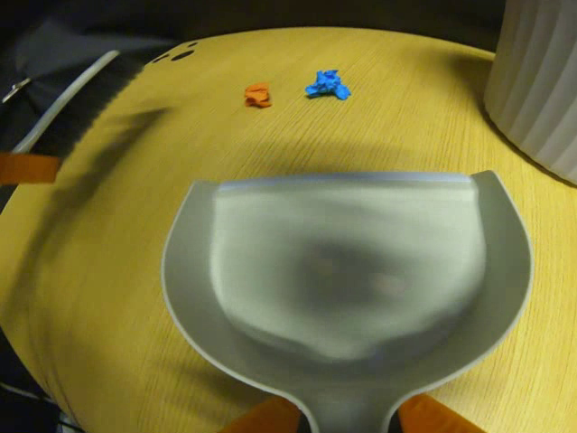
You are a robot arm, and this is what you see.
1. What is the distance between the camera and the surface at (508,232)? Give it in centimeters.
Looks like 12.1 centimetres.
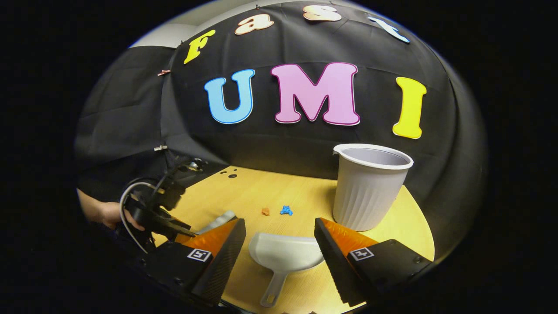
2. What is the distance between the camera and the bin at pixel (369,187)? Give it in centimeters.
Looks like 25.3 centimetres.
